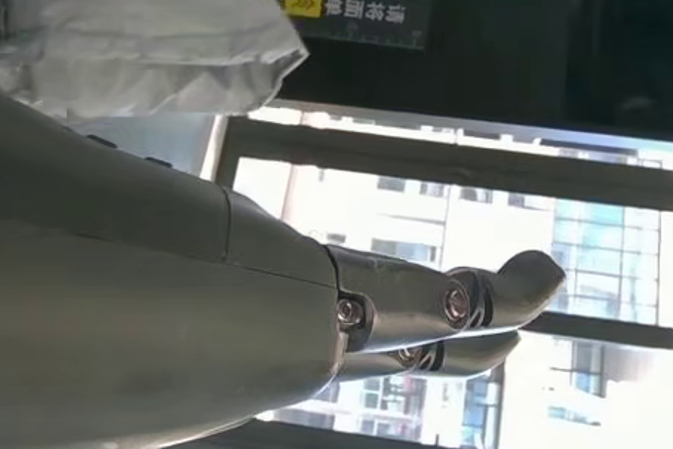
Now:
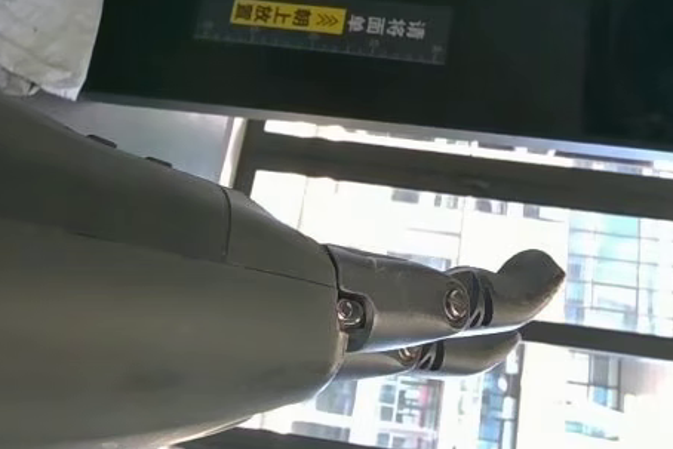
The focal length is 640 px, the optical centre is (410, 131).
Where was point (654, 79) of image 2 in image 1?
[639, 66]
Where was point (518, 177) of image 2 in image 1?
[503, 165]
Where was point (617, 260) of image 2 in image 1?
[601, 248]
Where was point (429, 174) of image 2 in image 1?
[414, 162]
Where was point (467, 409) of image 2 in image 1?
[452, 396]
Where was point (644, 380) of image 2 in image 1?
[626, 366]
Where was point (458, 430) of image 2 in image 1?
[442, 416]
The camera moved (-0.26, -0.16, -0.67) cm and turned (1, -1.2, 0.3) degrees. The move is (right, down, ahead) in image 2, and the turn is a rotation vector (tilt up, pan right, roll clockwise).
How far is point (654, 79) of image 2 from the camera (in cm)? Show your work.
Same point in image 1: (639, 66)
Lens distortion: small
With the camera's turn undone = (639, 66) rotated by (-1, 1.2, -0.3) degrees = (654, 76)
Shift in y = 76 − 79 = -3 px, too small to triangulate
Estimated depth ≈ 42.4 cm
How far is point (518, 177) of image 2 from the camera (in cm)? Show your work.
Same point in image 1: (503, 165)
Lens distortion: small
With the camera's turn undone = (503, 165) rotated by (-1, 1.2, -0.3) degrees = (517, 176)
Shift in x = 517 − 518 = -1 px, too small to triangulate
Estimated depth ≈ 221.0 cm
